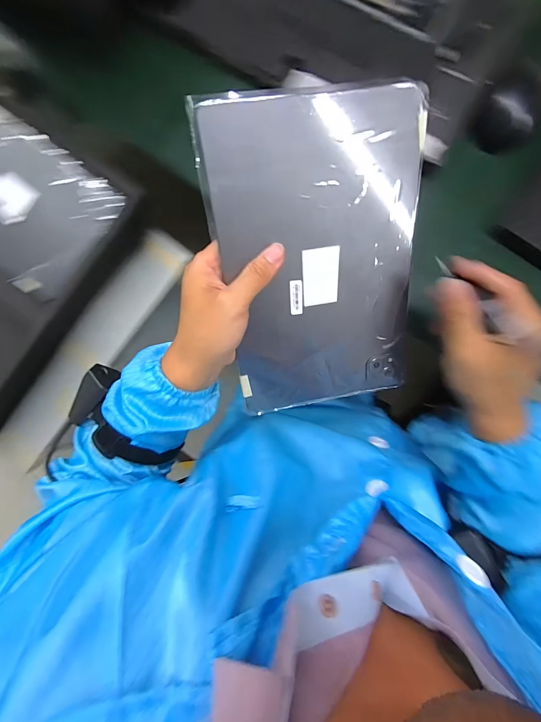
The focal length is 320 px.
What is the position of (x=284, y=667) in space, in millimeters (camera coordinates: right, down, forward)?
(6, 126, 133)

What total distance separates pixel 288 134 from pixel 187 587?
306 mm

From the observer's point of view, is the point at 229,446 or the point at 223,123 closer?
the point at 223,123

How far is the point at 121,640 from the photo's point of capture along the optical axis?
16.0 centimetres

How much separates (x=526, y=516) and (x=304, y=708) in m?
0.292

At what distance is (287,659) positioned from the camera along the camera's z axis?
0.443 ft

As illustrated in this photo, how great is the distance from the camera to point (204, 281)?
26.3 cm

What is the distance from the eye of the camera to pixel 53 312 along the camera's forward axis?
0.421 metres

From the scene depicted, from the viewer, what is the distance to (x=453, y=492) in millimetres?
363

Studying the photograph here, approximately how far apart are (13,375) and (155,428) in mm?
269

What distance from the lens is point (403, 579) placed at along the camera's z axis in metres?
0.242

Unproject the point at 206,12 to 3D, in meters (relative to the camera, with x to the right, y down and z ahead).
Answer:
(-0.070, -0.382, 0.353)

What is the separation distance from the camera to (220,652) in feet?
0.491

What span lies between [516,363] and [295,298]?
7.08 inches

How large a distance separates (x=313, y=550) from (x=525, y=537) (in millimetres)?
246

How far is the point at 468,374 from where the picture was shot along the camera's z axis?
0.275 m

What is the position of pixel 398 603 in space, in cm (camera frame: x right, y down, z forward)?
(9.1, 17.3, 23.0)

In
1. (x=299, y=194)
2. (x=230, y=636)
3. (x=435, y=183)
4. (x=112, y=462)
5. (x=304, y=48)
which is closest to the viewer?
(x=230, y=636)

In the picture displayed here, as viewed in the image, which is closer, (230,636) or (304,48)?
(230,636)

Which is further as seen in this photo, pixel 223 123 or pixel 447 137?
pixel 447 137

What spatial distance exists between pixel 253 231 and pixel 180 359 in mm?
124

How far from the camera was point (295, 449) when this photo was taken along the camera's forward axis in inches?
13.61

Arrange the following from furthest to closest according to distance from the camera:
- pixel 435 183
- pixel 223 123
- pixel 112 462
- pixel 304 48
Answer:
pixel 435 183, pixel 304 48, pixel 112 462, pixel 223 123
